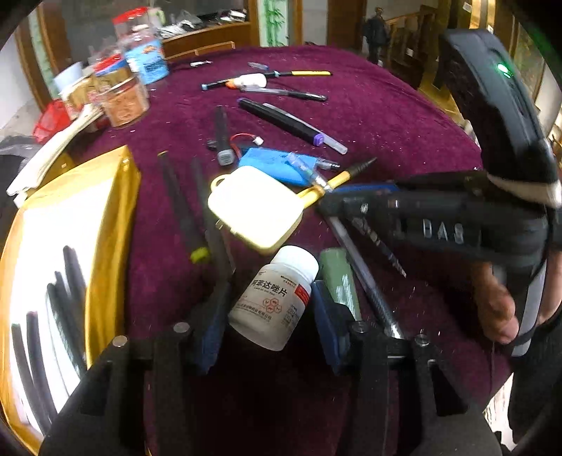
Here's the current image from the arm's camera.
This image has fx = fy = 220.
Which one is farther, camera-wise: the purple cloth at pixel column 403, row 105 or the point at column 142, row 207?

The purple cloth at pixel column 403, row 105

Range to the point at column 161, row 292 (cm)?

13.9 centimetres

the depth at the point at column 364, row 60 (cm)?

46.3 centimetres

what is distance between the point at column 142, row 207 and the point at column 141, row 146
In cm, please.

12.2 centimetres

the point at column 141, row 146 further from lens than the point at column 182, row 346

Yep

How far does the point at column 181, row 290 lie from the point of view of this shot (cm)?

14.0 centimetres

